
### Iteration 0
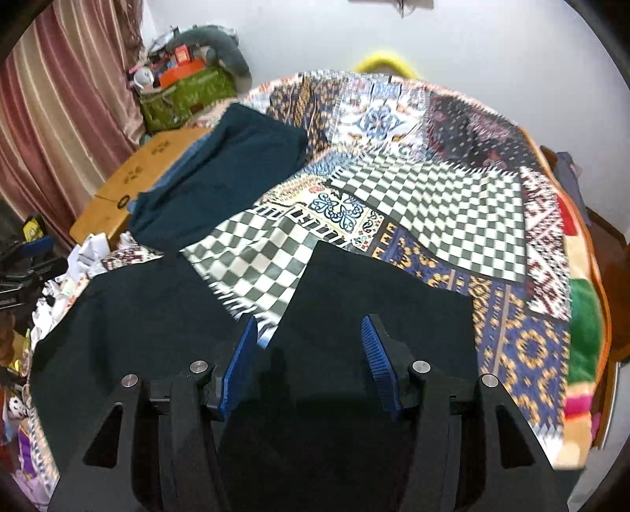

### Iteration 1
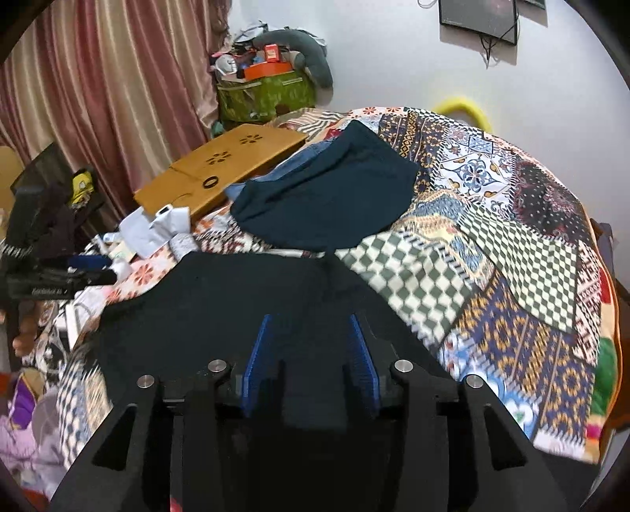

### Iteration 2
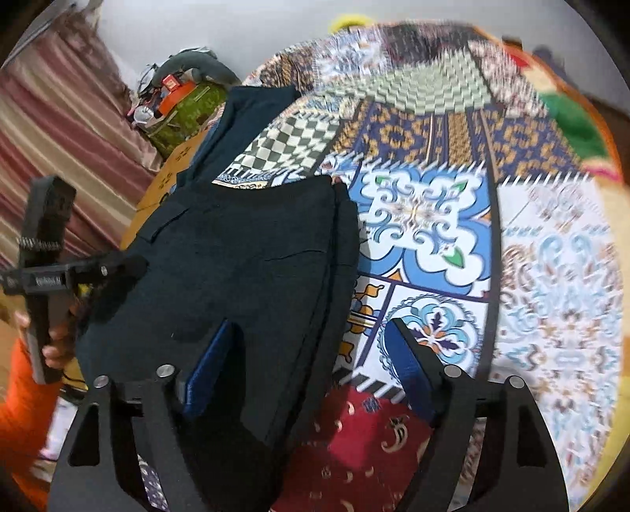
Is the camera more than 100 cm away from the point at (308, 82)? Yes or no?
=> no
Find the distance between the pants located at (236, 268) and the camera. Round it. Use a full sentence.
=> The distance from the camera to the pants located at (236, 268) is 16 cm.
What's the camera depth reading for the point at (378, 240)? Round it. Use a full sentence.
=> The estimated depth of the point at (378, 240) from the camera is 18 cm.
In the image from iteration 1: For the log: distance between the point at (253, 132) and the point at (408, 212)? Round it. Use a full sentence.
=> The direct distance between the point at (253, 132) and the point at (408, 212) works out to 64 cm.
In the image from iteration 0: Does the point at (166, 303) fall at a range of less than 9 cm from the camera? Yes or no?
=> no
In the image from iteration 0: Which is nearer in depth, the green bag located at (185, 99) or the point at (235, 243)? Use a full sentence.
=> Of the green bag located at (185, 99) and the point at (235, 243), the one in front from the camera's view is the point at (235, 243).
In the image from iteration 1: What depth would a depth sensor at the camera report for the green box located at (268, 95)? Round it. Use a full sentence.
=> The range from the camera to the green box located at (268, 95) is 119 cm.
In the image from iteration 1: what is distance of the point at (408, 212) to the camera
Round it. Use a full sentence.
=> The distance from the camera to the point at (408, 212) is 42 cm.
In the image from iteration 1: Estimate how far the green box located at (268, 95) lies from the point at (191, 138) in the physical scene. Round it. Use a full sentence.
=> Taking depth into account, the point at (191, 138) and the green box located at (268, 95) are 61 cm apart.
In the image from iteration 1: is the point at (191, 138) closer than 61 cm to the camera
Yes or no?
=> no
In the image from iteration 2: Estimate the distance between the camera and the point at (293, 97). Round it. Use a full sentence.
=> Along the camera's viewing axis, the point at (293, 97) is 45 cm out.
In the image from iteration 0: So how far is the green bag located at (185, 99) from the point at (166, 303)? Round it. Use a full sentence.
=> Taking depth into account, the green bag located at (185, 99) and the point at (166, 303) are 144 cm apart.
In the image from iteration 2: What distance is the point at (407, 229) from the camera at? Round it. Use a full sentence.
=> The distance from the camera to the point at (407, 229) is 18 cm.
